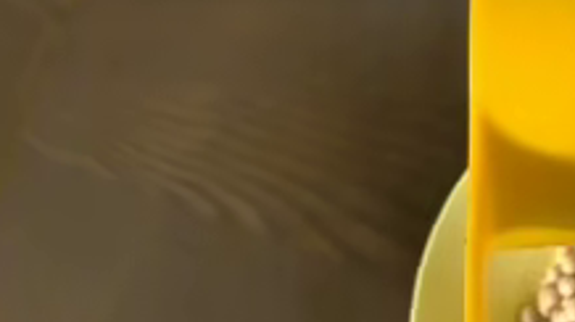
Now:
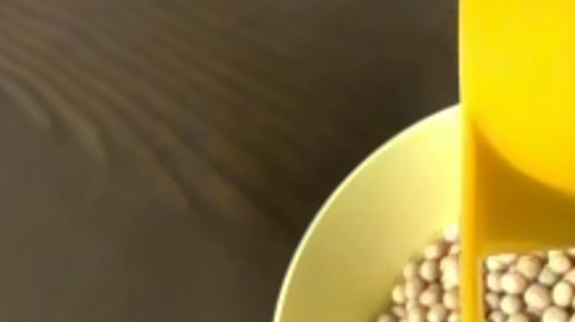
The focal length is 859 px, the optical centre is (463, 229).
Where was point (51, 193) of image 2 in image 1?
[232, 275]
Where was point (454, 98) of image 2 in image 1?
hidden
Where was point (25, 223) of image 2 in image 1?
[217, 306]
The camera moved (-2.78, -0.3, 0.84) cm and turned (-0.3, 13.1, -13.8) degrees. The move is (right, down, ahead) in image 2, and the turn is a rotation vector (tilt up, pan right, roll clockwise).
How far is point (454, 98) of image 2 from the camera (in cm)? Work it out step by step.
In image 1: hidden, so can't triangulate
Depth ≈ 35.0 cm
